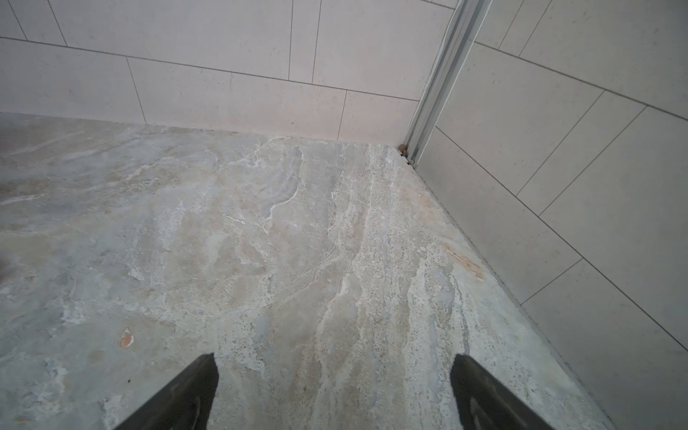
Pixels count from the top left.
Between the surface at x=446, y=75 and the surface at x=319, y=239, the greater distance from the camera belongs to the surface at x=446, y=75.
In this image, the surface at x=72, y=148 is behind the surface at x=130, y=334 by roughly 11.8 centimetres.
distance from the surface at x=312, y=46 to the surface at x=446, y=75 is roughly 22.6 centimetres
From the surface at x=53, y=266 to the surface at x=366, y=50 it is 43.5 centimetres.
